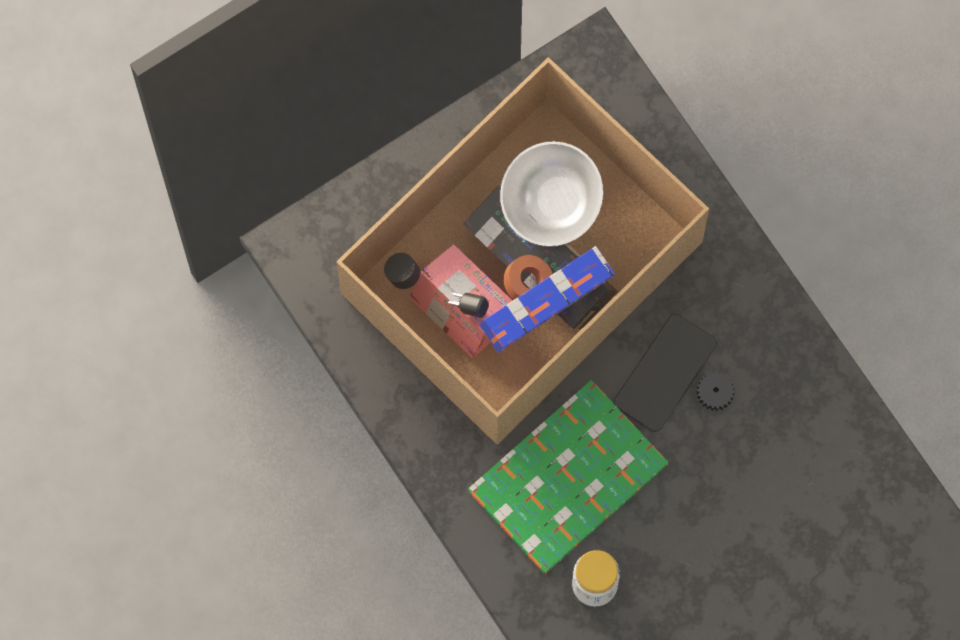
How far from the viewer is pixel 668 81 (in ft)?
20.684

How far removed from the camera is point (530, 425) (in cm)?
522.6

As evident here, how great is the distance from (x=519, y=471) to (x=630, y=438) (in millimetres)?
157

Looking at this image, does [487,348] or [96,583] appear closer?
[487,348]

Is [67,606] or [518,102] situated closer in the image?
[518,102]

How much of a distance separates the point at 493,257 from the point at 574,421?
0.845 ft

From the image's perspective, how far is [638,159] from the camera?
5196mm

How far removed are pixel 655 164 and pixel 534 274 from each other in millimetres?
221

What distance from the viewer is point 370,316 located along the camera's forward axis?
5.227 meters

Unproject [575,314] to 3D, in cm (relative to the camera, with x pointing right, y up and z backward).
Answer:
(12.8, 0.7, -518.7)

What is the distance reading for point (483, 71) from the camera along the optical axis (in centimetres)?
613.6

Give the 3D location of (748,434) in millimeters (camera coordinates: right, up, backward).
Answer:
(364, -155, -5223)

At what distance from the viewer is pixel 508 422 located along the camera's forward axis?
16.913 feet

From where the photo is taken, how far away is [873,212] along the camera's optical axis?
246.04 inches

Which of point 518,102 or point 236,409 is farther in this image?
point 236,409

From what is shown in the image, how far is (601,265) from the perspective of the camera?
5143 mm

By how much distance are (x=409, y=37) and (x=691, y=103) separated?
0.718 metres
